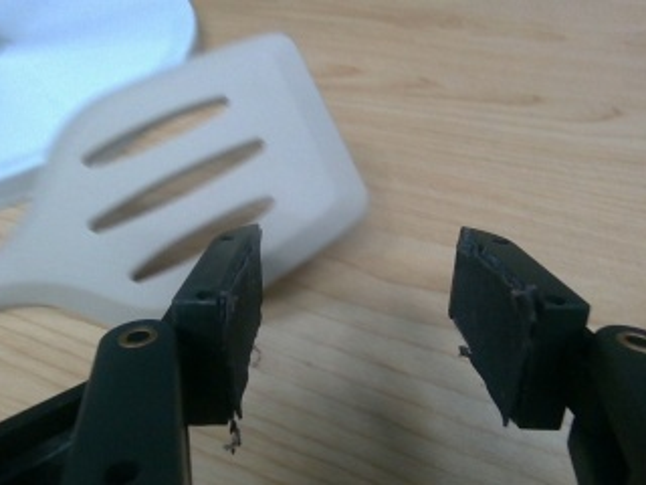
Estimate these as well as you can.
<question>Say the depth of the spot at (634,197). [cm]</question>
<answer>Roughly 16.5 cm</answer>
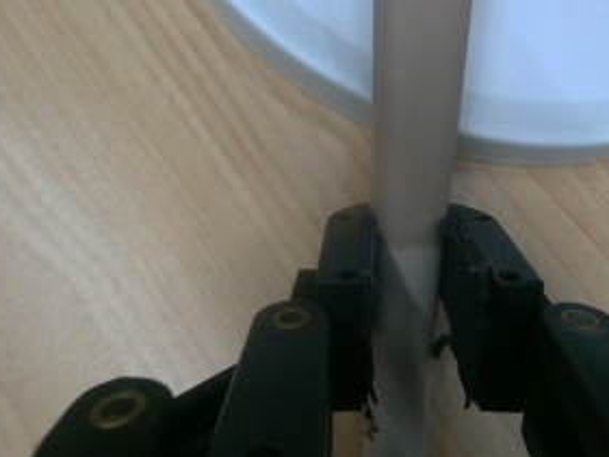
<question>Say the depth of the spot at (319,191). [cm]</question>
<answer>Roughly 11.9 cm</answer>
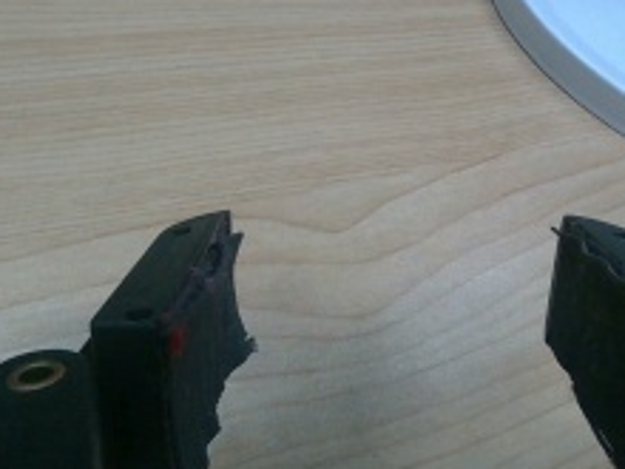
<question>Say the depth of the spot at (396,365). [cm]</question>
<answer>Roughly 13.8 cm</answer>
